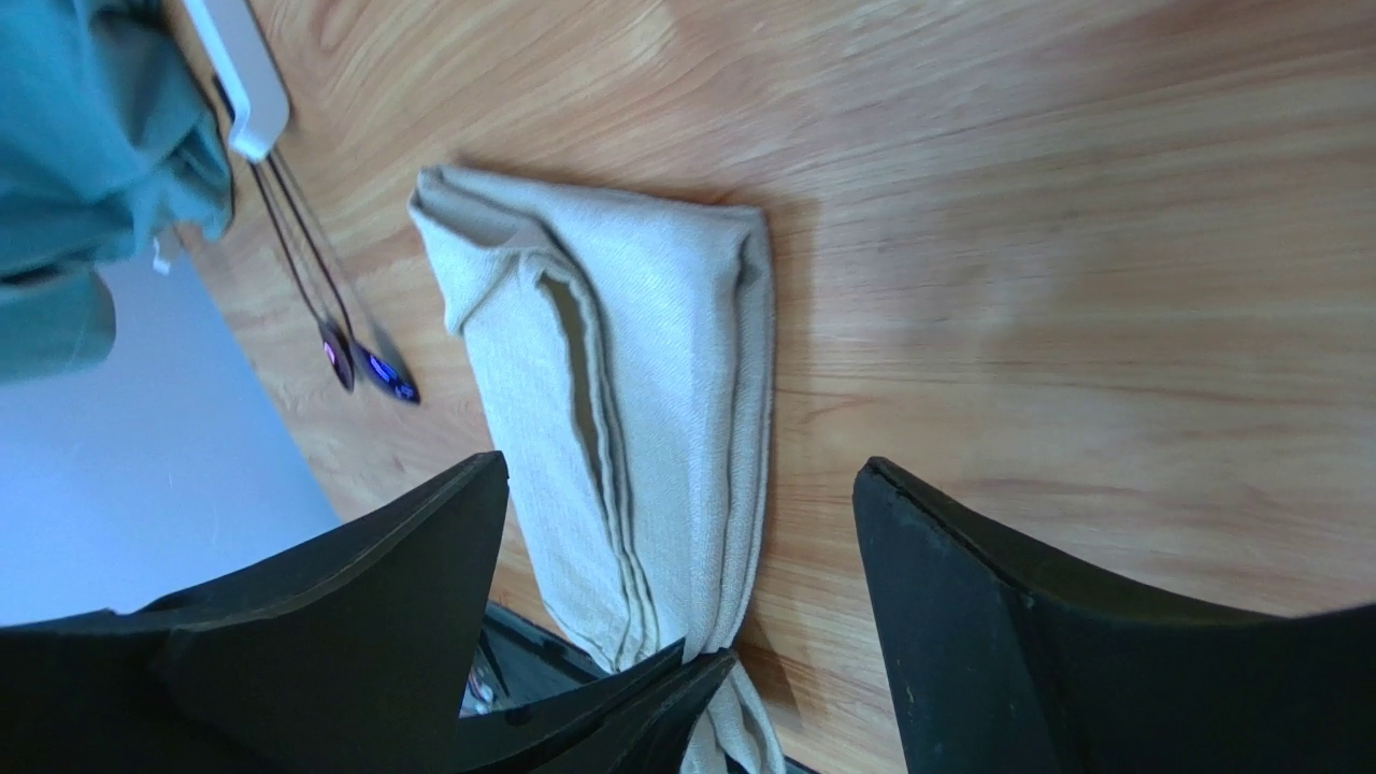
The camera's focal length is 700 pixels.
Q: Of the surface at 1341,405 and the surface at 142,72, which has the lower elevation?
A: the surface at 1341,405
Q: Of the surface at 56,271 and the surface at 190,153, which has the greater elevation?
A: the surface at 56,271
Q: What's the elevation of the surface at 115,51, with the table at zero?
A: 3.6 cm
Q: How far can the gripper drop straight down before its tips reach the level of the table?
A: 6.2 cm
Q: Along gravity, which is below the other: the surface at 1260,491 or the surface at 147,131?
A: the surface at 1260,491
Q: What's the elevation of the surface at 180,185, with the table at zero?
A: 3.3 cm
